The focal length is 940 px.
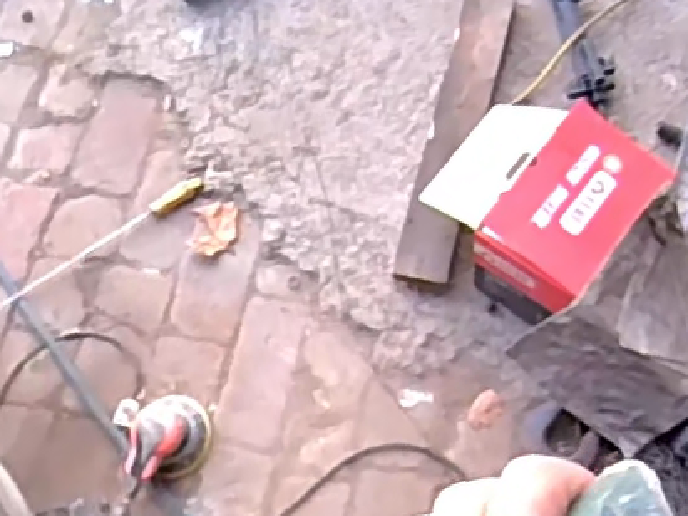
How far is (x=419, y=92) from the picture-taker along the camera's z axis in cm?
156.2

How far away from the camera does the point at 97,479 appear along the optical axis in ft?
4.706

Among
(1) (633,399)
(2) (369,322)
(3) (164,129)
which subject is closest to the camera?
(1) (633,399)

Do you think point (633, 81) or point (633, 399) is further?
point (633, 81)

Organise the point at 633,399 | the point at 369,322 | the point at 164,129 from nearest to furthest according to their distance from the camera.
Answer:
the point at 633,399
the point at 369,322
the point at 164,129

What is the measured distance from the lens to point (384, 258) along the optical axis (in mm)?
1479

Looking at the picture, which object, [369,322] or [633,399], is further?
[369,322]

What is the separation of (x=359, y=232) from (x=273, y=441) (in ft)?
1.131

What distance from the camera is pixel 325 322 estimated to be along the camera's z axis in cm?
147.6

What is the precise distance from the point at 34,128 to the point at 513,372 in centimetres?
89.8

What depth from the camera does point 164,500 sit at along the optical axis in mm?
1413

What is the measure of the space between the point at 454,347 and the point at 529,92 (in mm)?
455

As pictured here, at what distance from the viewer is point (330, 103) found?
1579mm

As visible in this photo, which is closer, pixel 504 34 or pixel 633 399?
pixel 633 399

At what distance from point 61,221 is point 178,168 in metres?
0.204

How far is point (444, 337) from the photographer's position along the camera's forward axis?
1.437m

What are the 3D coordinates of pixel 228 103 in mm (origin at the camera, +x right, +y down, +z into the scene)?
(-194, -262, 1601)

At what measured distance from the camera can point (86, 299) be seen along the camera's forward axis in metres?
1.529

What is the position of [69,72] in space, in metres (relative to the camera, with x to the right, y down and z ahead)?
(-0.472, -0.321, 1.666)

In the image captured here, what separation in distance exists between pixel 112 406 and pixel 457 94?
2.360 ft

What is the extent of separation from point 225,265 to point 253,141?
220mm

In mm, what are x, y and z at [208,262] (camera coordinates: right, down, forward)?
(-211, 5, 1505)

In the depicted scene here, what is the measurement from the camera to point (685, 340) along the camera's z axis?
4.301 ft
